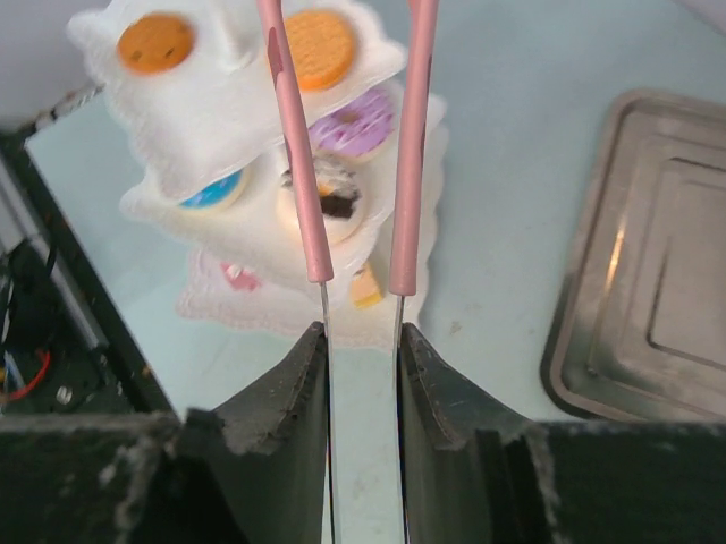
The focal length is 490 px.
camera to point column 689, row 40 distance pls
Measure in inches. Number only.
21.0
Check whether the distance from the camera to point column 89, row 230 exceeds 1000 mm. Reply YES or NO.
NO
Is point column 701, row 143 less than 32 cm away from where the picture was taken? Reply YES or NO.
NO
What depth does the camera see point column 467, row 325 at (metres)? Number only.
0.469
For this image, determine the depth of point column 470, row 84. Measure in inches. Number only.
21.6
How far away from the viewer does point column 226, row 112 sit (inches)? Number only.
10.5
